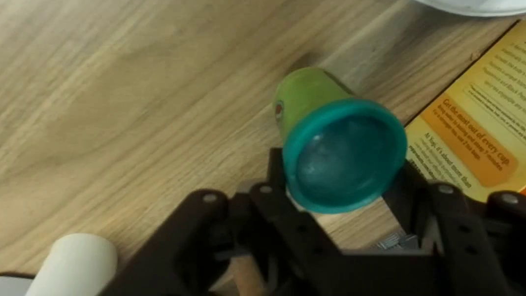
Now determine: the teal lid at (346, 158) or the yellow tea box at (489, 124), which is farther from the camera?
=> The yellow tea box
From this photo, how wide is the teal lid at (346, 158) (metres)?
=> 0.049 m
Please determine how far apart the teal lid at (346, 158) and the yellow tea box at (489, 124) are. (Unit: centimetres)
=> 9.3 cm
